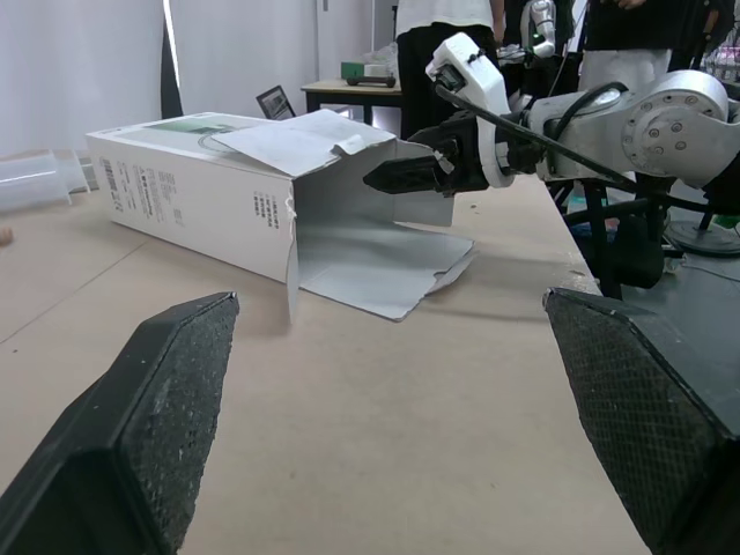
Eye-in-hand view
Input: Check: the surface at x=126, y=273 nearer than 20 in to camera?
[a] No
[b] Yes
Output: [b]
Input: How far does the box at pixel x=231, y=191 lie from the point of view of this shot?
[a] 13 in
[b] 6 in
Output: [a]
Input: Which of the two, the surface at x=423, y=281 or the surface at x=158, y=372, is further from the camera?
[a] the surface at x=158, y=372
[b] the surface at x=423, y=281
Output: [b]
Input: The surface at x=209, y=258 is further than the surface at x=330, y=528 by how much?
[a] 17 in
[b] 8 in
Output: [b]
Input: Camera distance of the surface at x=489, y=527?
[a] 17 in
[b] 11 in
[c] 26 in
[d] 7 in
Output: [d]
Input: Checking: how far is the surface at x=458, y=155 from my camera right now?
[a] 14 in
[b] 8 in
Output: [a]
